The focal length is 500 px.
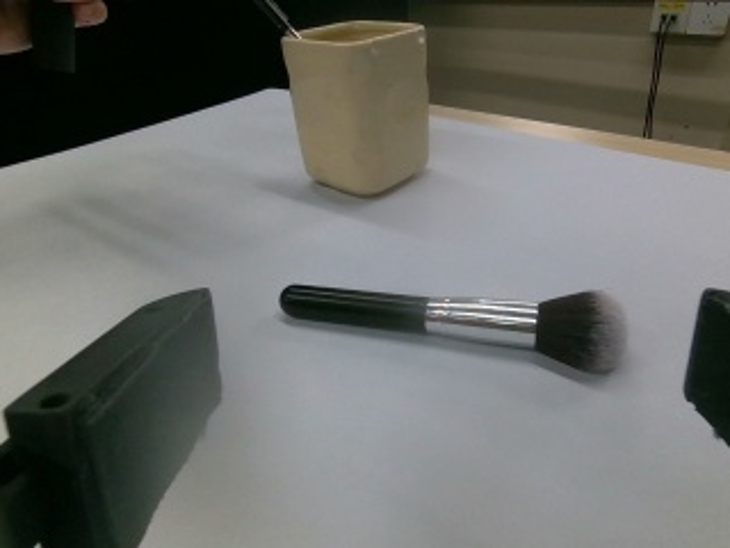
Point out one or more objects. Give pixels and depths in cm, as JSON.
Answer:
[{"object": "silver ferrule", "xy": [482, 318], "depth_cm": 22.2}]

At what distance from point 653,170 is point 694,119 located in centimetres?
113.2

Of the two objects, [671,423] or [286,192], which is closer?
[671,423]

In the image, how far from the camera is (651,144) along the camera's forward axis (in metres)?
0.458

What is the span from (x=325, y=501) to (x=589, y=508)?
0.294ft

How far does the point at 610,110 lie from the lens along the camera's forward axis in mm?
1349

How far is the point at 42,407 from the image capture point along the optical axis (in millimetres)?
61

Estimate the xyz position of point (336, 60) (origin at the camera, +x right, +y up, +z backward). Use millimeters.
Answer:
(-18, 136, -316)

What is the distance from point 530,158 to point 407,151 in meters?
0.111

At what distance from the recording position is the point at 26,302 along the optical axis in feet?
0.994

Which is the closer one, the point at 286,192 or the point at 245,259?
the point at 245,259

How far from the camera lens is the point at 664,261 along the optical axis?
264 millimetres

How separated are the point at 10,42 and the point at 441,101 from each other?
1504 mm

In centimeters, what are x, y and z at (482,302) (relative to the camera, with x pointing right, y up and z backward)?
(5.5, -1.3, -22.7)

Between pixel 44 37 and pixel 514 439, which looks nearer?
pixel 514 439

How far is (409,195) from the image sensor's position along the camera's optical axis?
36.9 cm

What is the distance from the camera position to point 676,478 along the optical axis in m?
0.161

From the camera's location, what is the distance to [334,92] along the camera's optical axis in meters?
0.330
